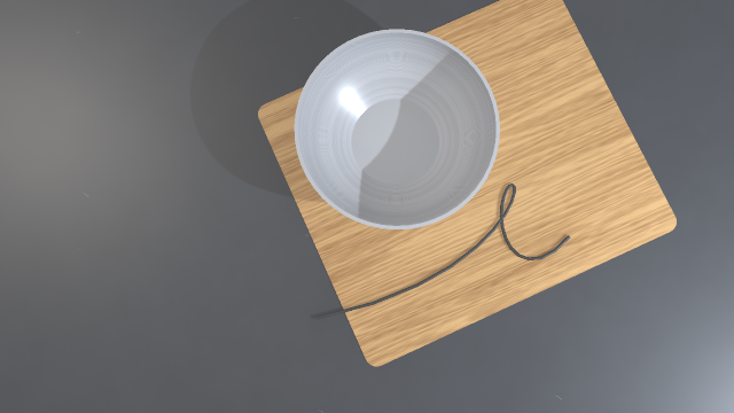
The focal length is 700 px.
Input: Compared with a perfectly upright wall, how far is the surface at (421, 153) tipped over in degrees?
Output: 90
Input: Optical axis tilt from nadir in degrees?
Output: 8
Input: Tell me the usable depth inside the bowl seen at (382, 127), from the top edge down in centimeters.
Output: 7.0
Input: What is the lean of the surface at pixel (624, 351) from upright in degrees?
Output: 90
